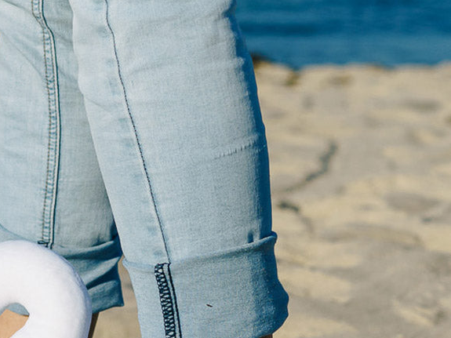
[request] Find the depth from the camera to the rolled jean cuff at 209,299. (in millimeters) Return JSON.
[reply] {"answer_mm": 1215}
